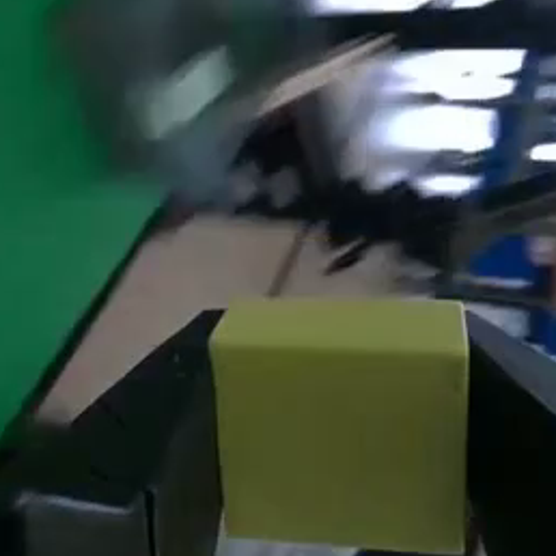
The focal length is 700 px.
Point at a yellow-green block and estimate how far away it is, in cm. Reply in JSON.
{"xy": [341, 369], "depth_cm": 8.7}
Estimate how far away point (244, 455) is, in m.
0.091
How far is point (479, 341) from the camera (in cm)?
8.9
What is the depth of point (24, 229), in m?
0.375
